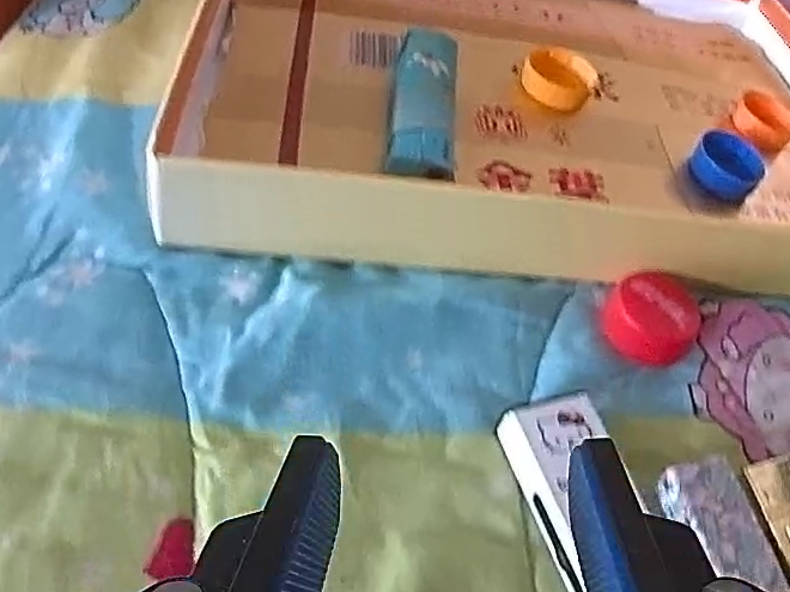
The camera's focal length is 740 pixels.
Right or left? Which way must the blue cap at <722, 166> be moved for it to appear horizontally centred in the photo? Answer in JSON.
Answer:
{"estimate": "left"}
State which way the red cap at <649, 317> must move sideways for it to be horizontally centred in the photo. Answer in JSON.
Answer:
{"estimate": "left"}
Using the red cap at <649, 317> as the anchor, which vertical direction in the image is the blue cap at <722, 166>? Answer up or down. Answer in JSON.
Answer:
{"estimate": "up"}
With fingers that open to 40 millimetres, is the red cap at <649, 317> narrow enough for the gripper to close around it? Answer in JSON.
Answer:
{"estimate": true}
